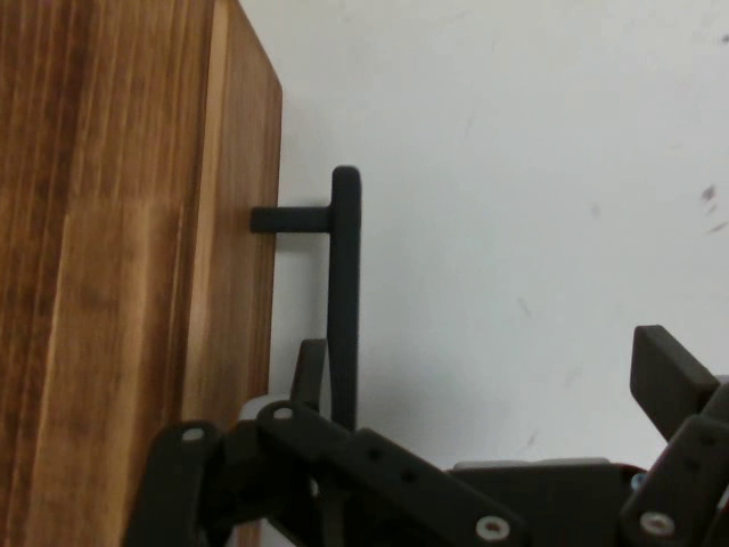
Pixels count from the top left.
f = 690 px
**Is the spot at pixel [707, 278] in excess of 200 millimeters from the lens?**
Yes

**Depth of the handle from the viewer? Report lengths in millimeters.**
Approximately 325 millimeters

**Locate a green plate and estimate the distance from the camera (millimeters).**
I can't spot any green plate.

